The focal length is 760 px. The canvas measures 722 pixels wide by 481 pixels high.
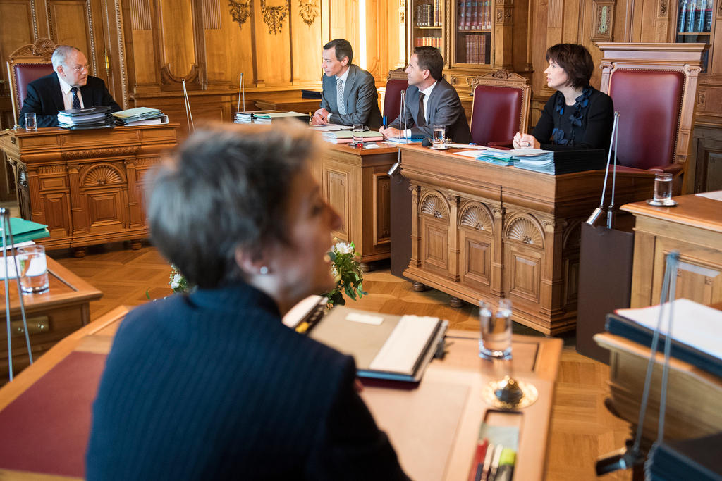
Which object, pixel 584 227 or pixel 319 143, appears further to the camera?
pixel 584 227

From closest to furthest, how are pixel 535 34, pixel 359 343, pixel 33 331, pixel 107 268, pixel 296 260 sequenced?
pixel 296 260
pixel 359 343
pixel 33 331
pixel 107 268
pixel 535 34

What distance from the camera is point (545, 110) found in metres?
4.06

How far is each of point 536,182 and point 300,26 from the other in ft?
16.7

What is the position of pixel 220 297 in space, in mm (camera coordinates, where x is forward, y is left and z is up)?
(1005, 187, -76)

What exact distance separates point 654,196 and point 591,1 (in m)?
3.64

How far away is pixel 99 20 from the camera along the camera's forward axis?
6.91 metres

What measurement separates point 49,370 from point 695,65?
133 inches

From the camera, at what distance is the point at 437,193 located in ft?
12.7

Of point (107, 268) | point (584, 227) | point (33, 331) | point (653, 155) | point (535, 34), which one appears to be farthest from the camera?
point (535, 34)

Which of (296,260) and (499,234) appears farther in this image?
(499,234)

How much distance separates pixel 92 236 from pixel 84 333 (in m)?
3.41

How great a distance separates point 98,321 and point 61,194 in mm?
3319

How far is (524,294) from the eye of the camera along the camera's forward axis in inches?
136

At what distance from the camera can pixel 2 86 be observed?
6.37m

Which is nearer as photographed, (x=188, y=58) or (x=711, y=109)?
(x=711, y=109)

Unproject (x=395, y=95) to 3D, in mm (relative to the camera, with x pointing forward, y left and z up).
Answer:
(5613, -254, 1077)

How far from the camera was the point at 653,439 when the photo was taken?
1.48 meters

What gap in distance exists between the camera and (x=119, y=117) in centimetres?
500

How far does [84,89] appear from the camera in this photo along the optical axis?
5.21m

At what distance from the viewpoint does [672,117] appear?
12.5 ft

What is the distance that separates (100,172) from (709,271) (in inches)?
149

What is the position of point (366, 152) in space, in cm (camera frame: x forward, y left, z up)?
(427, -3, 50)
